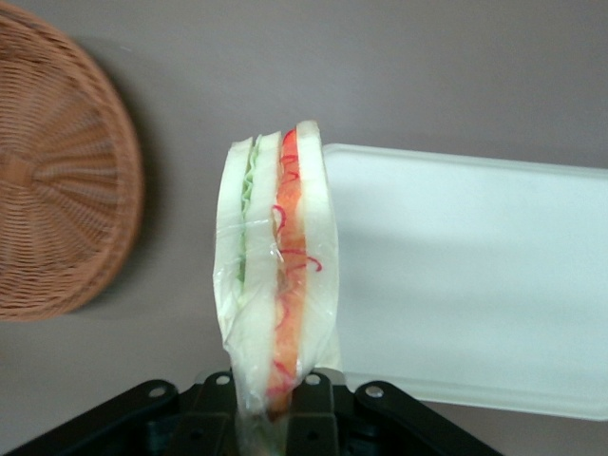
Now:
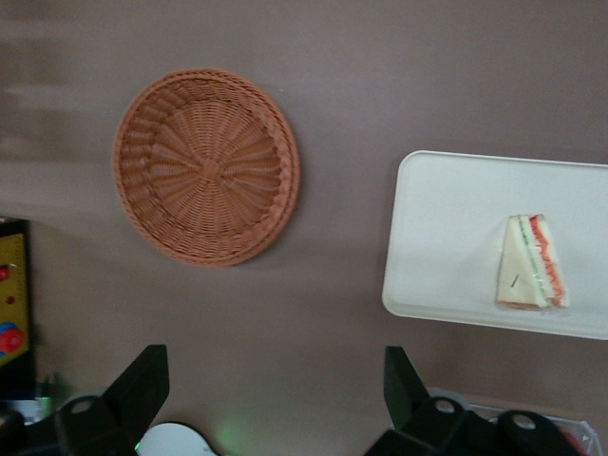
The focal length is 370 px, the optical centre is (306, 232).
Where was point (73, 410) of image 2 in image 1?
on the gripper
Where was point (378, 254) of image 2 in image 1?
hidden
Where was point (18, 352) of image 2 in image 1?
out of view
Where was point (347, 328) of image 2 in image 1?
hidden
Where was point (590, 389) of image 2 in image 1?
out of view
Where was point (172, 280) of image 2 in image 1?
out of view
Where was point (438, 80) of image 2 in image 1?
[362, 37]
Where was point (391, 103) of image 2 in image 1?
[293, 71]
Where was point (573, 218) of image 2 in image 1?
[556, 247]
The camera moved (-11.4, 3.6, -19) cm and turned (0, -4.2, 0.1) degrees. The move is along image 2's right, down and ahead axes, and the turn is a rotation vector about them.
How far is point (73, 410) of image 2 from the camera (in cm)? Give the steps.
Same point in image 1: it moves with the camera, so can't triangulate
Depth by eye ≈ 10.1 cm
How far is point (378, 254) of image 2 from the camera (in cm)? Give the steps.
Same point in image 1: hidden, so can't triangulate
Depth by eye ≈ 59.5 cm
